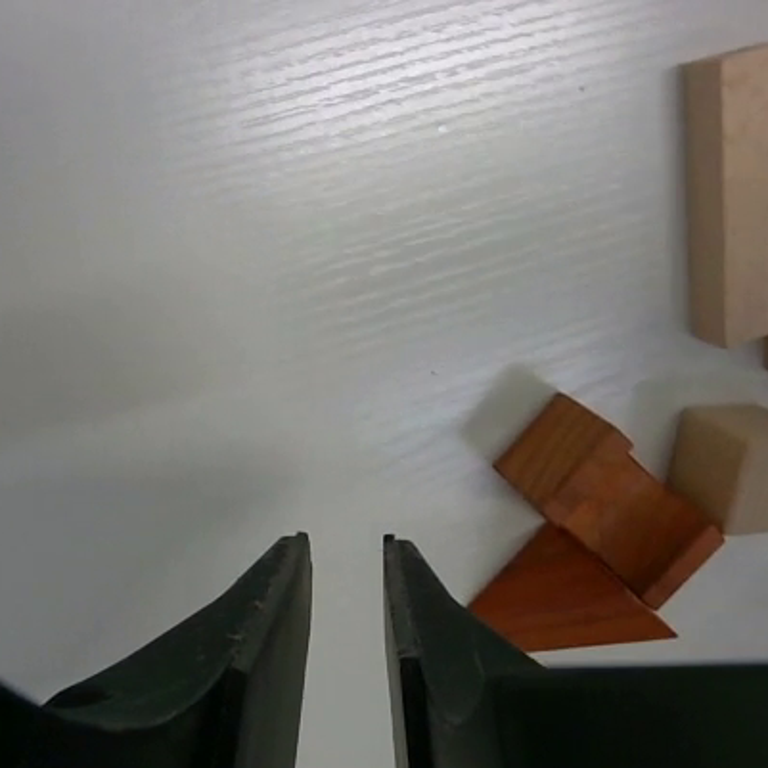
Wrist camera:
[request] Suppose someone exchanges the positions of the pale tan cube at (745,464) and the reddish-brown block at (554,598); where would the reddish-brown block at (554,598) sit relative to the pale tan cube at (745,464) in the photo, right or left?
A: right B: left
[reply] A: right
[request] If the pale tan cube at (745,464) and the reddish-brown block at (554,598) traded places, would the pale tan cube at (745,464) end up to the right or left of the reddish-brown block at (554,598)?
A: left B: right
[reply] A: left
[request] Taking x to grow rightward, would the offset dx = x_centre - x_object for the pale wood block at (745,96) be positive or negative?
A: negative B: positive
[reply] A: negative
